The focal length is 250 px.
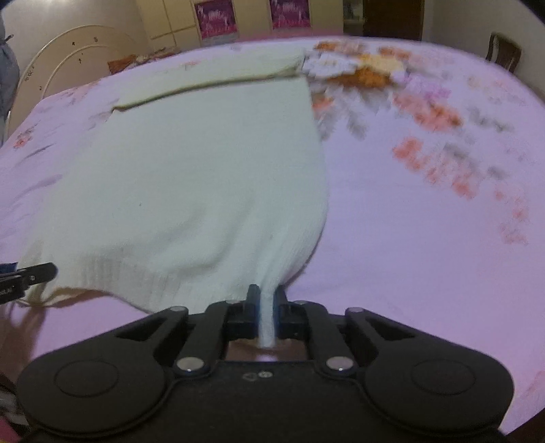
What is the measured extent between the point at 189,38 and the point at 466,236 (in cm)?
292.6

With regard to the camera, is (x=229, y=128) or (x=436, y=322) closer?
(x=436, y=322)

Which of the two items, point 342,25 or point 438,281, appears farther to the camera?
point 342,25

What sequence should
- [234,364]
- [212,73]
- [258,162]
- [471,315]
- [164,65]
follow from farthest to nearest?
[164,65]
[212,73]
[258,162]
[471,315]
[234,364]

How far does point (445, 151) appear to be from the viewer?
0.22 meters

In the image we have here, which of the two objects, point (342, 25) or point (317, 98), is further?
point (342, 25)

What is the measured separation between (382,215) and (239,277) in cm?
11.6

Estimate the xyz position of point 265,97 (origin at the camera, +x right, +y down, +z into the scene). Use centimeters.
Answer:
(-0.4, -18.5, 31.5)

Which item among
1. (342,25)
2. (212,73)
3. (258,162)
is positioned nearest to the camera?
(258,162)

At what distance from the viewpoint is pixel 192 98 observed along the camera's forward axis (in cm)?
35.1

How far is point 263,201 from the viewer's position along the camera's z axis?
19.9 cm

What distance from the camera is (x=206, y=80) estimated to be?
381mm

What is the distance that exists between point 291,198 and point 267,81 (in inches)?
10.28

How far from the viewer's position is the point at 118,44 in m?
1.45

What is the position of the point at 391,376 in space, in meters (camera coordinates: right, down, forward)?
(0.029, 0.035, 0.048)

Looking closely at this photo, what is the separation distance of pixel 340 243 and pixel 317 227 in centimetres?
2.0

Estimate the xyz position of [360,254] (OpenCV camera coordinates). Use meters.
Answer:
(0.063, 0.015, 0.165)

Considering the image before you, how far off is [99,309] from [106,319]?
1.2cm

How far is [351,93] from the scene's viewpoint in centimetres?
30.8

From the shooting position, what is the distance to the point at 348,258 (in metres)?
0.16

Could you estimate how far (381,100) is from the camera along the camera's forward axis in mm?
290

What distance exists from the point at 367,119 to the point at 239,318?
0.27 m

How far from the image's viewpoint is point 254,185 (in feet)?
0.69
